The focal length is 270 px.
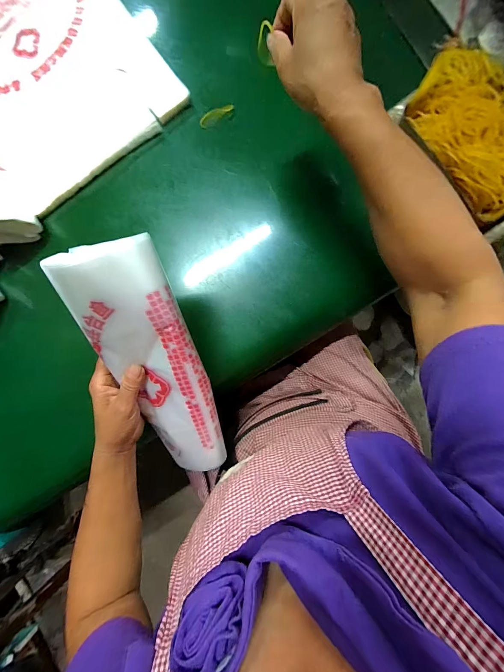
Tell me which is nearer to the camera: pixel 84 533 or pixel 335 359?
pixel 84 533

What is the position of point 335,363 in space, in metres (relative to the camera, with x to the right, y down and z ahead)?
(0.147, 0.048, 0.483)

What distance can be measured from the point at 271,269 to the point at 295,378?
21.3cm

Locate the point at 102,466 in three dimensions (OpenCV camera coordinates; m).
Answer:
(-0.170, 0.148, 0.310)

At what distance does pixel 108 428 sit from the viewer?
0.994 ft

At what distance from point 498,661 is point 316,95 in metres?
0.37

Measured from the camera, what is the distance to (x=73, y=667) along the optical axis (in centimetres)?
25.6

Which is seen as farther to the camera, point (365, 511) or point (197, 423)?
point (197, 423)

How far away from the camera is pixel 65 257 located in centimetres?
24.5

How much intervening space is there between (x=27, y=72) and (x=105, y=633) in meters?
0.75

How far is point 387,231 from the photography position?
25.2 centimetres

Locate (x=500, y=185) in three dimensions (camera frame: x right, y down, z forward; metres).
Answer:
(0.263, -0.160, 0.290)

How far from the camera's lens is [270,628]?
18.7cm

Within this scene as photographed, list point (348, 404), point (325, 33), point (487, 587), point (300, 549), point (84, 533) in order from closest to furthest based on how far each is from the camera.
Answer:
1. point (487, 587)
2. point (300, 549)
3. point (325, 33)
4. point (84, 533)
5. point (348, 404)

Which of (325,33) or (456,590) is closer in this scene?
(456,590)

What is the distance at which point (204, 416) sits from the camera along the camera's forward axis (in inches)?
13.16

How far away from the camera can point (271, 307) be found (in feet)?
1.31

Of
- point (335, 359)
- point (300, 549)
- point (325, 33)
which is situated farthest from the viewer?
point (335, 359)

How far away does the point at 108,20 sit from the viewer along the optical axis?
414mm

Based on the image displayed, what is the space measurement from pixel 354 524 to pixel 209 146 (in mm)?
493

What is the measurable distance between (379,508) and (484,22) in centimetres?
52.8

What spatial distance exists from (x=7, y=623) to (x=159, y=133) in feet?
3.84

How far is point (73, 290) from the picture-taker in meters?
0.24
